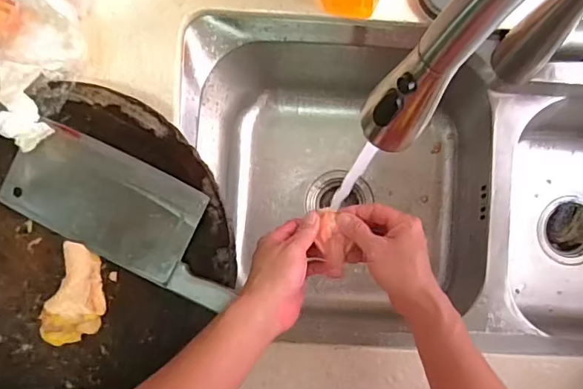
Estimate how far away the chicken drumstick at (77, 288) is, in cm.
52.0
